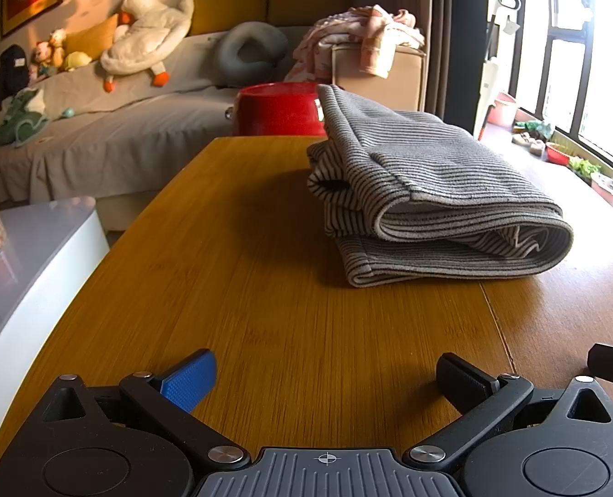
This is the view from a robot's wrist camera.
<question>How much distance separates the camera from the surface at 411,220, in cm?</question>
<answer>18.3 cm</answer>
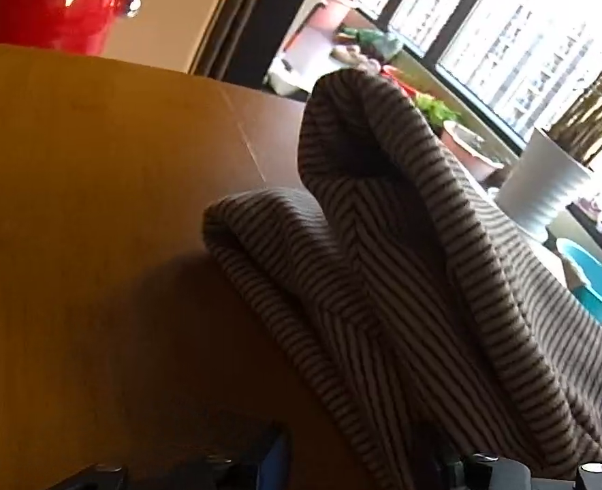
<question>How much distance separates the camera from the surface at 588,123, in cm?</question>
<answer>170.2 cm</answer>
